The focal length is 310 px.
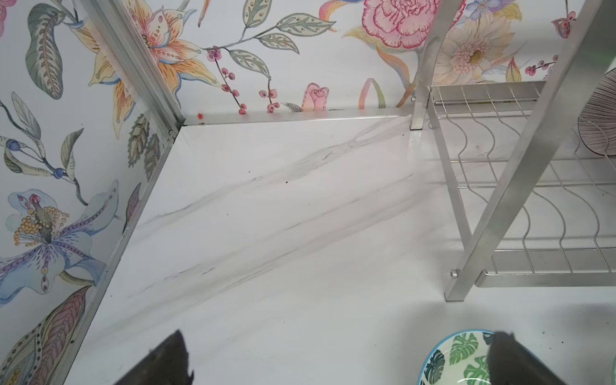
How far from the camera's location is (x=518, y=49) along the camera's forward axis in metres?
0.466

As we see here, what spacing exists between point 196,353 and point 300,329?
0.372 ft

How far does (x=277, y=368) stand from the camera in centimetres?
32.9

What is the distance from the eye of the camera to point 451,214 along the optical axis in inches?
15.56

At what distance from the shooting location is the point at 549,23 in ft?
1.420

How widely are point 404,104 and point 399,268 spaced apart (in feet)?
1.040

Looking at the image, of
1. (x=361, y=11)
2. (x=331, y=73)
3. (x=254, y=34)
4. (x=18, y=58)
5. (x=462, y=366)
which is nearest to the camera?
(x=462, y=366)

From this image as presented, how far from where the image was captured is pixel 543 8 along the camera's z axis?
418 mm

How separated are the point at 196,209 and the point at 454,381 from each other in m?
0.375

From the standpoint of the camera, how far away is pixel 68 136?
1.408ft

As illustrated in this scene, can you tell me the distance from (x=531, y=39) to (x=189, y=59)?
56.9cm

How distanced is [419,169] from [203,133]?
0.374 metres

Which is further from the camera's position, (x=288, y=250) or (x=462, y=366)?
(x=288, y=250)

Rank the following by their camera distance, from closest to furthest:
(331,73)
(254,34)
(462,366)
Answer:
(462,366) → (254,34) → (331,73)

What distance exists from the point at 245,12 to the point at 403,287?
1.406 ft

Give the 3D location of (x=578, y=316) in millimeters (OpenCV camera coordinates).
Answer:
(290, 124, 305)

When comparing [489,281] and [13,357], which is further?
[13,357]

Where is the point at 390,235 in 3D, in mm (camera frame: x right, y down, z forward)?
(110, 52, 393)

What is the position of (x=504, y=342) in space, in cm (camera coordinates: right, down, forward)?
(5.6, 4.0, 8.4)

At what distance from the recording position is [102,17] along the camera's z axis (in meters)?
0.457

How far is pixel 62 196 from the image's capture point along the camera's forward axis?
16.63 inches

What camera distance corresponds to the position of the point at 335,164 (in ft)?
1.559
